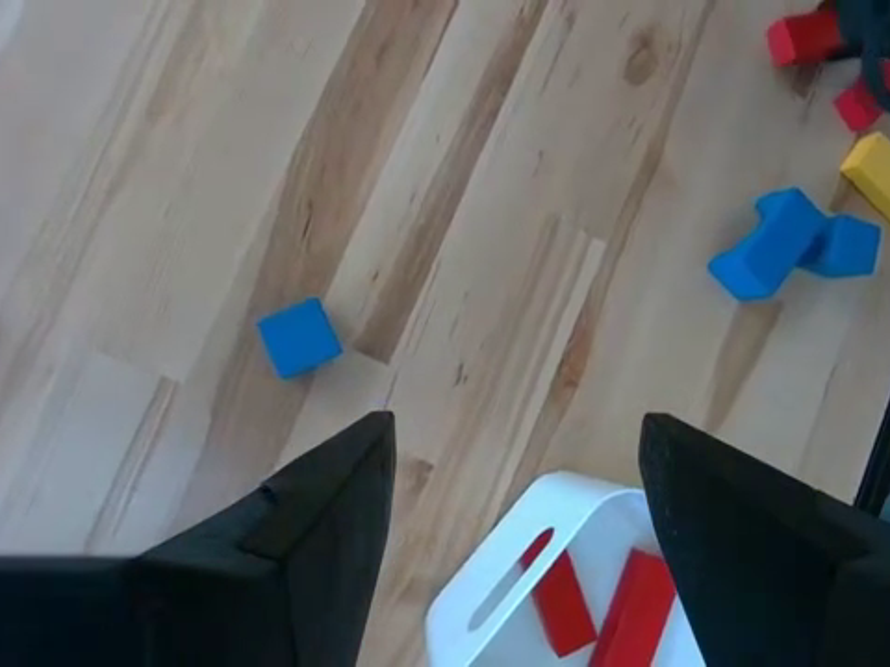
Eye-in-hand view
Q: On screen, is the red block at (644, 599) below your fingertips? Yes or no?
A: yes
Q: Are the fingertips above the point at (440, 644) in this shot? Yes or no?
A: yes
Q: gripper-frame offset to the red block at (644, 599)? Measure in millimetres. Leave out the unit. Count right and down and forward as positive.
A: (87, 201, 174)
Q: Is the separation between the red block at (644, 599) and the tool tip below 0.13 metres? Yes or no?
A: no
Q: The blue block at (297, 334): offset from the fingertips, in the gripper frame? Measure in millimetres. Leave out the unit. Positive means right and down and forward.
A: (-94, 40, 173)
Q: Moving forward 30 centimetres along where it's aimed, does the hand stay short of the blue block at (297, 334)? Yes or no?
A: no
